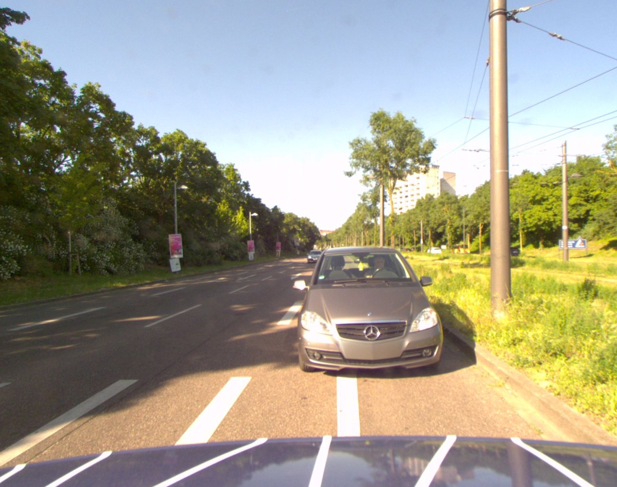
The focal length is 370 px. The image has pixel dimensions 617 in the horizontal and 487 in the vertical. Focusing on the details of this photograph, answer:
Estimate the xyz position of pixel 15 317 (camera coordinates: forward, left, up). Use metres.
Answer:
(11.08, 8.45, -2.17)

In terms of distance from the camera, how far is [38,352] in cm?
676

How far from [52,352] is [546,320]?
8373 millimetres

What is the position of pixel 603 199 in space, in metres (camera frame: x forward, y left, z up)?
(43.36, -36.43, 5.37)

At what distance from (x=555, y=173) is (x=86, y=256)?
209 feet

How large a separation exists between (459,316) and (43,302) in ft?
45.4

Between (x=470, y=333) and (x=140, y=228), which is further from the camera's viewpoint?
(x=140, y=228)

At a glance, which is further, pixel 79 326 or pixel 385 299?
pixel 79 326

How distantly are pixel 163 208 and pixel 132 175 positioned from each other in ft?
15.4

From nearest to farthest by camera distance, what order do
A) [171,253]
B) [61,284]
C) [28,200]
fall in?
[61,284], [28,200], [171,253]

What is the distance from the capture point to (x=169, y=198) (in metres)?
31.3

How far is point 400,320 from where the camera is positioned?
13.7 feet

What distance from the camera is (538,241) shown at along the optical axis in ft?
172

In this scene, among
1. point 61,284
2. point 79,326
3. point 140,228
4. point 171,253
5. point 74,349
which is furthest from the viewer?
point 140,228

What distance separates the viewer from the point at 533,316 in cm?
585

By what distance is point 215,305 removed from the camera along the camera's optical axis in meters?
11.7

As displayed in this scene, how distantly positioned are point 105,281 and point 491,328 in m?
19.0

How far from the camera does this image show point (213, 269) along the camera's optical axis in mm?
31009

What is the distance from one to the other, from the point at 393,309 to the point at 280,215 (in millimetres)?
60725

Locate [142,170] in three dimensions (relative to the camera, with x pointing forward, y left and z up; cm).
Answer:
(2715, 1175, 516)

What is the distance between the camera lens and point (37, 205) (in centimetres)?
2099

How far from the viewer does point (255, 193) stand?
6195cm

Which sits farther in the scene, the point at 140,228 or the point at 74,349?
the point at 140,228
